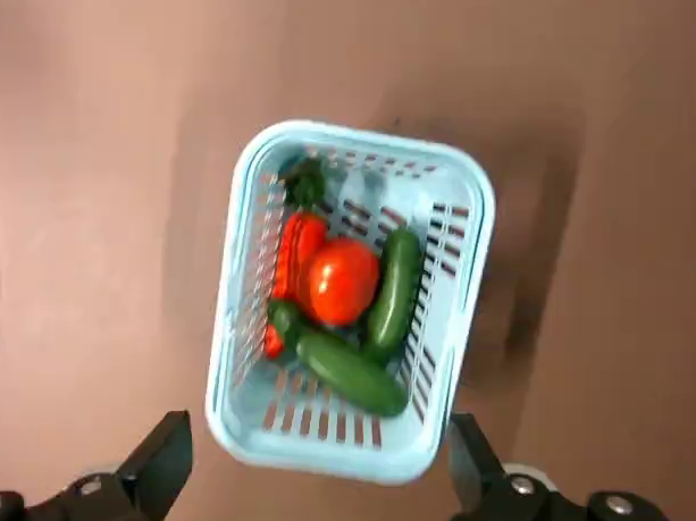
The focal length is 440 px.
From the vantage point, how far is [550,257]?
1.620 feet

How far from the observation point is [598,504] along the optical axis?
0.090 meters

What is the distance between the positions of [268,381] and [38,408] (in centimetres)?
29.7

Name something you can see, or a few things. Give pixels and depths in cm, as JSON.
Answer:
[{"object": "shopping basket", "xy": [248, 233], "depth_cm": 34.5}, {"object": "tomato", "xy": [343, 280], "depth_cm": 42.3}]

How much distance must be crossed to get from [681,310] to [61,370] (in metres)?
0.727

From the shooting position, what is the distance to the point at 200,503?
54.2cm

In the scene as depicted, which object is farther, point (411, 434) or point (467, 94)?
point (467, 94)

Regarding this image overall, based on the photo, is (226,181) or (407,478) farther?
(226,181)

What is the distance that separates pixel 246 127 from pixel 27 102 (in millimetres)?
232

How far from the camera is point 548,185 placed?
1.576ft

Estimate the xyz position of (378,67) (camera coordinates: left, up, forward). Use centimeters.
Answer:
(-3.2, 20.2, 45.8)

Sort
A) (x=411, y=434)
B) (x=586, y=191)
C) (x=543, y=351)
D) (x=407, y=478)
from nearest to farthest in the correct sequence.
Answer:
(x=407, y=478) < (x=411, y=434) < (x=586, y=191) < (x=543, y=351)

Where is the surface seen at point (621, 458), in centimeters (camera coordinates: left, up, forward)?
(-33.7, -24.4, 53.6)

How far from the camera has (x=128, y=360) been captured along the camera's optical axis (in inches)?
20.08

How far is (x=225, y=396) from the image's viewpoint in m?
0.363

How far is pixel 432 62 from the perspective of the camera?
0.458 m

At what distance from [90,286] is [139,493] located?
460 millimetres

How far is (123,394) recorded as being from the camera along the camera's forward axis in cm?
51.7
